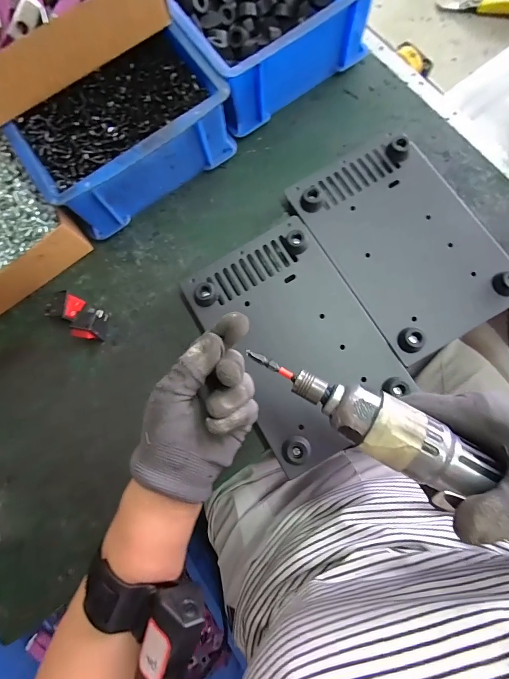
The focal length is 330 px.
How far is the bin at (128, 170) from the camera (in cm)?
37.1
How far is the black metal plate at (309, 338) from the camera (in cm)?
34.1
